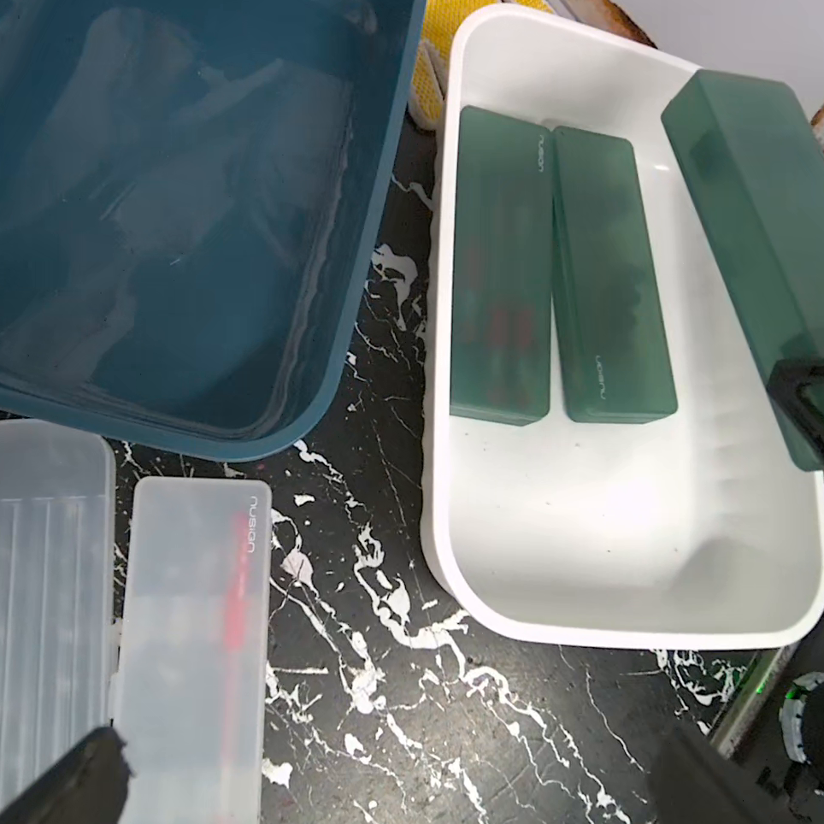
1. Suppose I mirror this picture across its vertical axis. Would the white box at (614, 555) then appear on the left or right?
Left
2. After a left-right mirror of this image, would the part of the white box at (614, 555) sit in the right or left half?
Left
